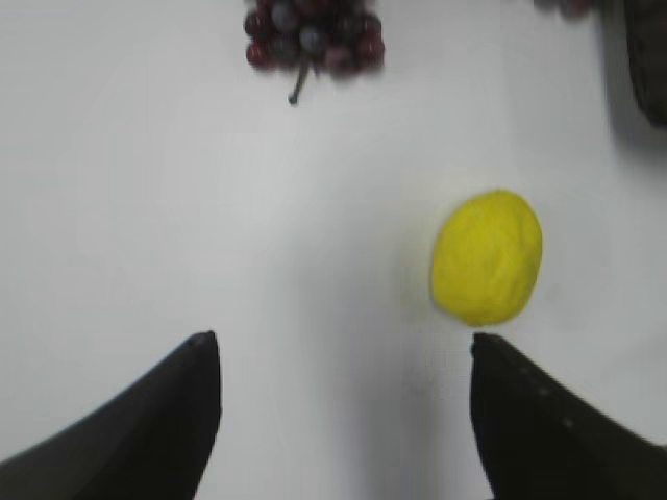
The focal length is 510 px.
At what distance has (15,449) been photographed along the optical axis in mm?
338

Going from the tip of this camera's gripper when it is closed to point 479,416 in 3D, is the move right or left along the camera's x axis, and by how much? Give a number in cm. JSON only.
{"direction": "right", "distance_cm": 2.9}

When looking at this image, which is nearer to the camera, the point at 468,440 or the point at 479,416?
the point at 479,416

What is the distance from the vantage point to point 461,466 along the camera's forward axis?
1.149ft

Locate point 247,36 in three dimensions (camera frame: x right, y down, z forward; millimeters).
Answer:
(-56, -125, 325)

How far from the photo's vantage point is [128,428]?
7.9 centimetres

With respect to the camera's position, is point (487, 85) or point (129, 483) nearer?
point (129, 483)

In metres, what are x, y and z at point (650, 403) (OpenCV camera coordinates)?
(0.213, 0.114, 0.350)

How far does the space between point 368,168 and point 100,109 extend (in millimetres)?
173

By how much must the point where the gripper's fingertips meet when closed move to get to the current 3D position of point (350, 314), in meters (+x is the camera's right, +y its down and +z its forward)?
(0.007, 0.020, 0.219)

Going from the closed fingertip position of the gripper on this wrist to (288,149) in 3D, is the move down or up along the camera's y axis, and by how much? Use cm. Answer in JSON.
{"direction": "up", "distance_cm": 8.8}

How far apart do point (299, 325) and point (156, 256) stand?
0.338 feet

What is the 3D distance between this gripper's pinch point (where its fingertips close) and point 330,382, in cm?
23.2

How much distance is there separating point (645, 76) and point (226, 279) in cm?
28.7

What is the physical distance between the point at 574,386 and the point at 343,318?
0.163 m

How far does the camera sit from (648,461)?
6.9cm

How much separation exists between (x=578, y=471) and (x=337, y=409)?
28.9cm

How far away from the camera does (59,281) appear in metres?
0.331

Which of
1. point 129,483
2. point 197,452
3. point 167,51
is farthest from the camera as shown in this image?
point 167,51

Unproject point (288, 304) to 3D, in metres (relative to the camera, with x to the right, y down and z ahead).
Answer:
(-0.032, 0.046, 0.337)

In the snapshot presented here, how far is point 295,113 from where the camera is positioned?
32.9 centimetres

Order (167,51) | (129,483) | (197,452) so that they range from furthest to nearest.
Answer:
(167,51), (197,452), (129,483)

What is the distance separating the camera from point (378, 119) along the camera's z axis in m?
0.331

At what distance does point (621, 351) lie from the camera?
34.5cm

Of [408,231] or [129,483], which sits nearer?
[129,483]

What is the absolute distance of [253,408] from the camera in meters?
0.342

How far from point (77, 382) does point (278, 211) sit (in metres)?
0.172
